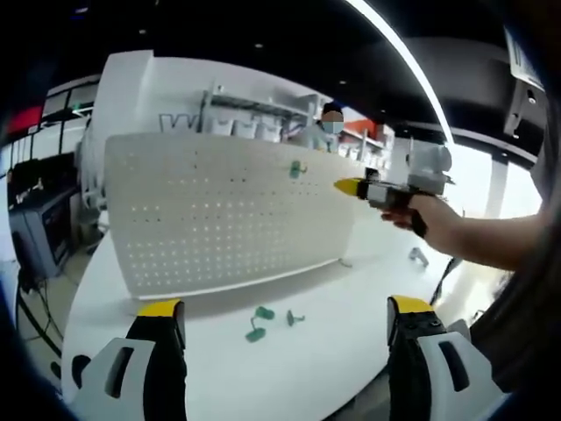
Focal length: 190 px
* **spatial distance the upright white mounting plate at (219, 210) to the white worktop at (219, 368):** 313 mm
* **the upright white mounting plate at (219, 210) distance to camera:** 373 mm
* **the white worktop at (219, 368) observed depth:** 228 mm
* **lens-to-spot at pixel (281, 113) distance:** 2687 mm
